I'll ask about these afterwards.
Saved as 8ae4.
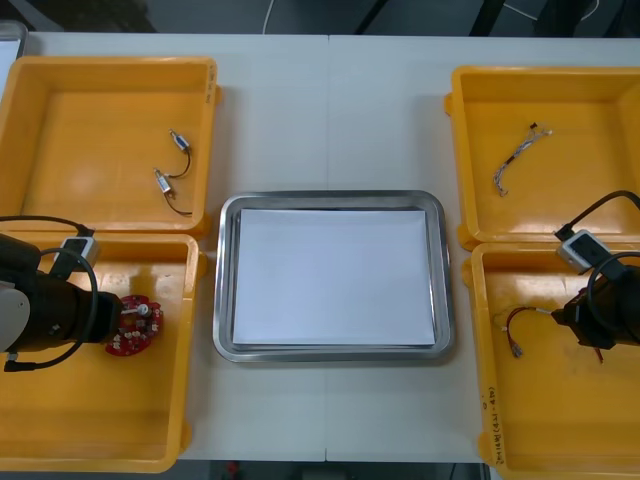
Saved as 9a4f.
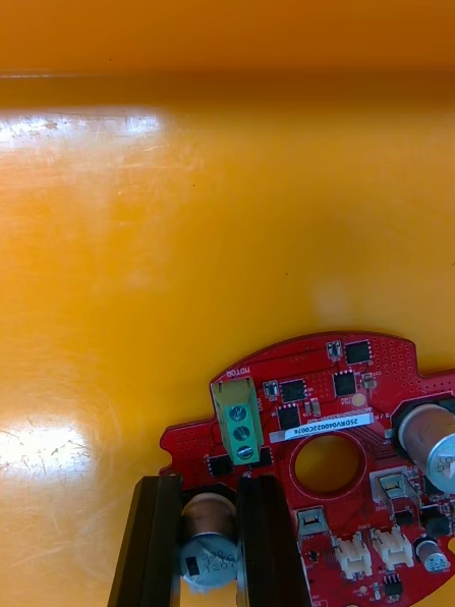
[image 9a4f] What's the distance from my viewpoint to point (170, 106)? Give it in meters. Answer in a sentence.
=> The distance from the camera to point (170, 106) comes out to 0.085m.
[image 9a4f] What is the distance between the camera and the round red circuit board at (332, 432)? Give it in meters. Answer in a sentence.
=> The distance from the camera to the round red circuit board at (332, 432) is 0.112m.
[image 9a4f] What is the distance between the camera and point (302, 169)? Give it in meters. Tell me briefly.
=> From the lens, point (302, 169) is about 0.092m away.
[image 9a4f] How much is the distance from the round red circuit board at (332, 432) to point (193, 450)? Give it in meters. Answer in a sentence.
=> The Euclidean distance from the round red circuit board at (332, 432) to point (193, 450) measures 0.039m.
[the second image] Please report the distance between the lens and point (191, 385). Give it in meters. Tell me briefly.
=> The camera sees point (191, 385) at a depth of 0.108m.
